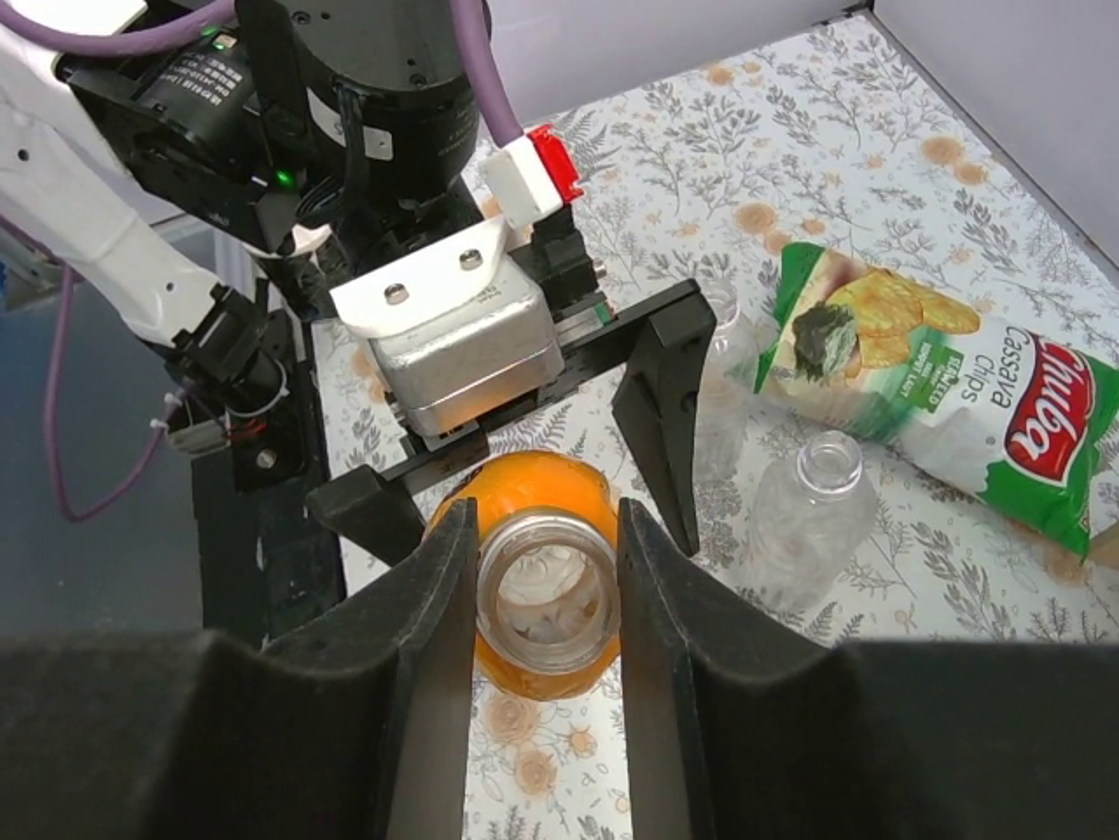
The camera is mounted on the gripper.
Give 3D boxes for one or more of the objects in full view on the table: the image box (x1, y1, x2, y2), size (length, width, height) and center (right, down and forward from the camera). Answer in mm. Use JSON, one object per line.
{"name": "clear plastic bottle", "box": [743, 430, 878, 612], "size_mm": [60, 47, 200], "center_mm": [147, 77, 425]}

